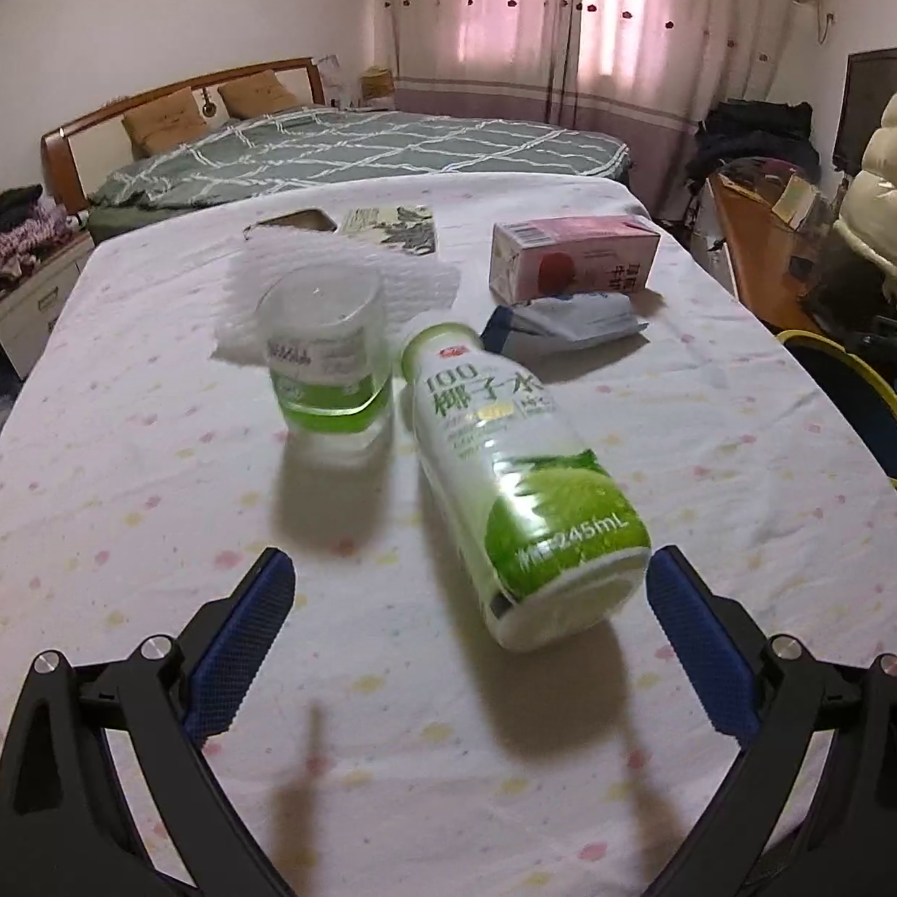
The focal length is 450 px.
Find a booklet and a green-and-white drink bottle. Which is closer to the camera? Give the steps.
Booklet: at (390, 225), depth ≈ 30.3 cm
Green-and-white drink bottle: at (520, 478), depth ≈ 12.0 cm
Compare the depths: 12.0 < 30.3
Closer to the camera: green-and-white drink bottle
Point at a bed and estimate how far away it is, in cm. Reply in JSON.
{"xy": [361, 145], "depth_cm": 146.3}
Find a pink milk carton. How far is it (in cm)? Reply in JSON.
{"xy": [571, 257], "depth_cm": 26.6}
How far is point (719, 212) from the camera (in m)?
1.231
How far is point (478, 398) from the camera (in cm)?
14.3
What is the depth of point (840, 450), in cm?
21.6
